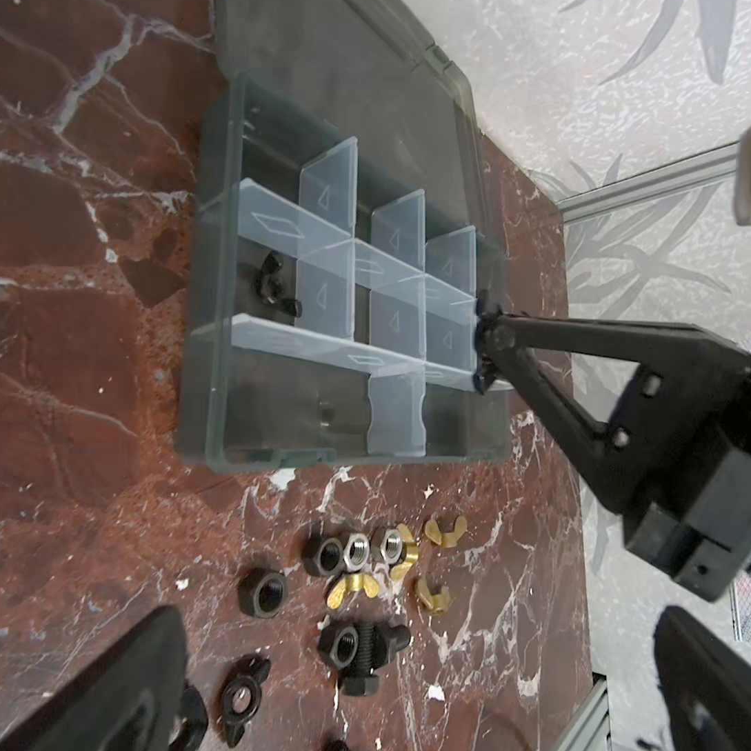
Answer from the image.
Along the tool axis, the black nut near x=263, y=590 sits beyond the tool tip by 13.2 cm.
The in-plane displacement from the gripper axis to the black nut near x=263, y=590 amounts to 9.3 cm to the left and 14.6 cm down.
